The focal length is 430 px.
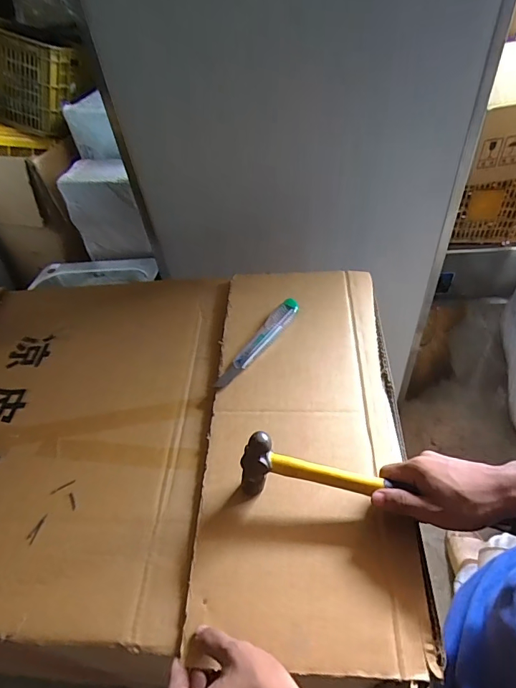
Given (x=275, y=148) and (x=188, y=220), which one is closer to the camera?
(x=275, y=148)

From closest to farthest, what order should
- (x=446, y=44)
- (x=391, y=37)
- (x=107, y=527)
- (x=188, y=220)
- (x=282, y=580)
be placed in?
(x=282, y=580), (x=107, y=527), (x=391, y=37), (x=446, y=44), (x=188, y=220)

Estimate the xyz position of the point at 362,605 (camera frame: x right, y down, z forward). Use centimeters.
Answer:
(10.3, 25.8, 42.2)

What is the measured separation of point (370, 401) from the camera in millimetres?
587

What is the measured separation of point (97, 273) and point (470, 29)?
1354mm

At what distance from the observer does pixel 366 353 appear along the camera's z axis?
0.635m

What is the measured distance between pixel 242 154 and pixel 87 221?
95.7 centimetres

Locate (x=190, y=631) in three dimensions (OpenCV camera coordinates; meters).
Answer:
(-0.066, 0.282, 0.419)

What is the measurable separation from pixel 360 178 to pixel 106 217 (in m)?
0.954

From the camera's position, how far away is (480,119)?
82.9cm

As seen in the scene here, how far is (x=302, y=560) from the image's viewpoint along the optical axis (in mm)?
450

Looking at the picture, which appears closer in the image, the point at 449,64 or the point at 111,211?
the point at 449,64

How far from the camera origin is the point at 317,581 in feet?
1.435

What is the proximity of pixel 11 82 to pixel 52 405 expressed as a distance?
1464mm

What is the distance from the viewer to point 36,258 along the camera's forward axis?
1870 millimetres

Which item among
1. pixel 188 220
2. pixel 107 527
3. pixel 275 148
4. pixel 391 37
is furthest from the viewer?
pixel 188 220

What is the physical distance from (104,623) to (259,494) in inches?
7.96

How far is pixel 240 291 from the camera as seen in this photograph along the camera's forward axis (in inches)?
28.84

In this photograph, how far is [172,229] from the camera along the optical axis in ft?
3.181

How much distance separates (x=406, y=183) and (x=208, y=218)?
437mm

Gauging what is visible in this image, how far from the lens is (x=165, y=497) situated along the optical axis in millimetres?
524

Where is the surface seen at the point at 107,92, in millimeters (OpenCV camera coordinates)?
(-267, -447, 758)

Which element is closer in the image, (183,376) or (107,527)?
(107,527)
